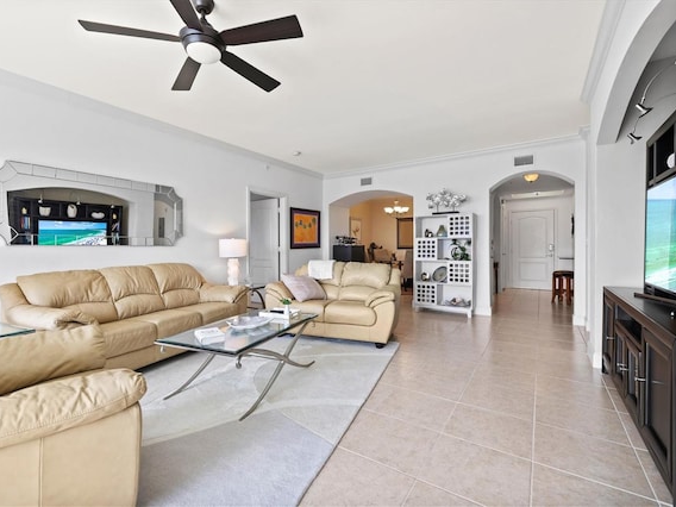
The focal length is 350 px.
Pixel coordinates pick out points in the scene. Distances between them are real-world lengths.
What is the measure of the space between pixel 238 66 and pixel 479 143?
405 centimetres

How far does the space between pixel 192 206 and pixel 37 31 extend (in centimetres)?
242

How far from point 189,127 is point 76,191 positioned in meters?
1.54

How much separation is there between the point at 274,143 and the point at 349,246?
2.92m

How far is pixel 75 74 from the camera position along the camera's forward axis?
294 centimetres

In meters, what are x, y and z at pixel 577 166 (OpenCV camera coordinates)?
(3.40, -1.25, 5.11)

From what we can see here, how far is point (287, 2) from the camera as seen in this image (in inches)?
85.5

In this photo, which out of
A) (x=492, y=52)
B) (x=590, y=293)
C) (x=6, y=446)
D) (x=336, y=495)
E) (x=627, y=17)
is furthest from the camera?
(x=590, y=293)

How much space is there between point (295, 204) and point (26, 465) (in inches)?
225

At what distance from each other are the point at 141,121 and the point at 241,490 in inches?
157

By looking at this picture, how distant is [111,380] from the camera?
51.6 inches

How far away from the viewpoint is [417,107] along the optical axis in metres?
3.89

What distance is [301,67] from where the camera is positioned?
2933 millimetres

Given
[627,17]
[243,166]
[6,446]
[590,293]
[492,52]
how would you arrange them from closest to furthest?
[6,446] → [627,17] → [492,52] → [590,293] → [243,166]

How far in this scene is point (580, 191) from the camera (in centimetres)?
520

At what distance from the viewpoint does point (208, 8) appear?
82.0 inches

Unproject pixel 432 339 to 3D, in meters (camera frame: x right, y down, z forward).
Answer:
(1.14, 1.05, 4.29)

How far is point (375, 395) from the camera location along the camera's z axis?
2688 millimetres

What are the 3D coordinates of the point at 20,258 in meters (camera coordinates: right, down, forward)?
(-2.92, 0.05, 3.04)

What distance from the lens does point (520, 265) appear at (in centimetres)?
938

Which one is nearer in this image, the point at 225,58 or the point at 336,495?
the point at 336,495

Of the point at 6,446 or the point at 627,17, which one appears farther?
the point at 627,17

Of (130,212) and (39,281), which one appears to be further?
(130,212)
